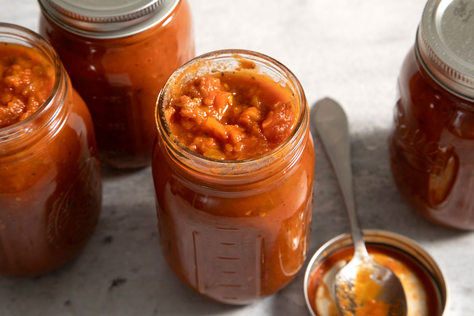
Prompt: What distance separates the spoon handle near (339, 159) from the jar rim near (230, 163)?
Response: 18.0 cm

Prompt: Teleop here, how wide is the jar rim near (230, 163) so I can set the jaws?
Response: 7.7 cm

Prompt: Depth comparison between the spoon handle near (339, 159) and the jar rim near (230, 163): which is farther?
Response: the spoon handle

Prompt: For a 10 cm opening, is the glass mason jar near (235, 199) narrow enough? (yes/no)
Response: yes

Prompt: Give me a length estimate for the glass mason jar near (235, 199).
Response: 13.6 cm

